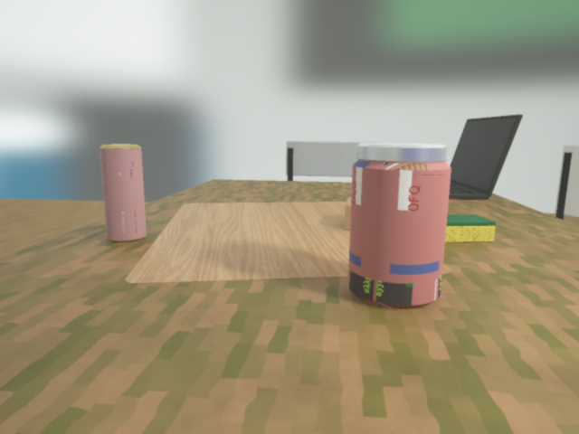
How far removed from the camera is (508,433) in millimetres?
217

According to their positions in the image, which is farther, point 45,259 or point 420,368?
point 45,259

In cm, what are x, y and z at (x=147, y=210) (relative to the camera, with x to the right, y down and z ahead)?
(-28.2, -1.3, 83.2)

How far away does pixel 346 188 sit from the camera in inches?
46.87

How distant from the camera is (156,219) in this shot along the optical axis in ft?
2.448

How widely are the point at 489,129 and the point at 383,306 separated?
89.5 cm

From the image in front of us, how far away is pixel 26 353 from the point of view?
0.958 ft

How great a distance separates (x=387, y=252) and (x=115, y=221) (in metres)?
0.389

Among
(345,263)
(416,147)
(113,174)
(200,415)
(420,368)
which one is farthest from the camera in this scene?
(113,174)

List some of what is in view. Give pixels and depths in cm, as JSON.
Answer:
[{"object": "jar", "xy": [398, 223], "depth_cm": 35.1}, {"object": "can", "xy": [123, 193], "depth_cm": 56.9}, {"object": "laptop", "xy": [481, 155], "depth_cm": 109.4}, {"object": "sponge", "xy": [469, 229], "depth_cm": 59.7}]

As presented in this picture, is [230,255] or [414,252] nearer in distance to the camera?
[414,252]

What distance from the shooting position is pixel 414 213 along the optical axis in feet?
1.143

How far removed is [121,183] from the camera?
1.855 ft

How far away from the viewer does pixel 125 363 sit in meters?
0.280

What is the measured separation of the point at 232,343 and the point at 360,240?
0.144 metres

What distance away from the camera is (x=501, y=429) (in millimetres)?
220

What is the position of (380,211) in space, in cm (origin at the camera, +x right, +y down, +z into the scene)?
(7.7, -0.5, 35.5)

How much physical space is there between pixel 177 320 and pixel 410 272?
19.9 cm
